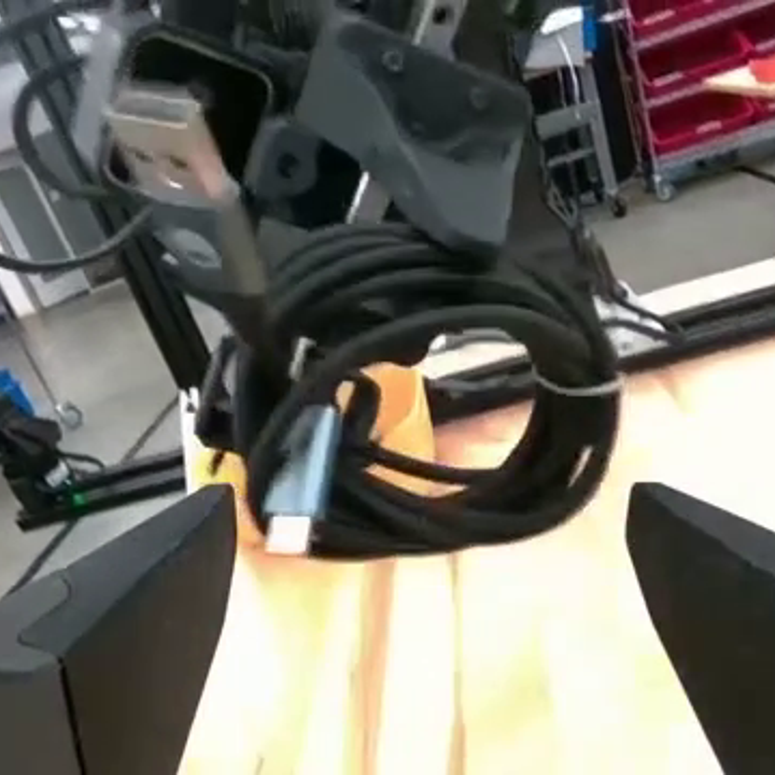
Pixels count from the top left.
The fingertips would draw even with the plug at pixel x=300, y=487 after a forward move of 0.8 cm.
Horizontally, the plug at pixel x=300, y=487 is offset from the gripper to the left.
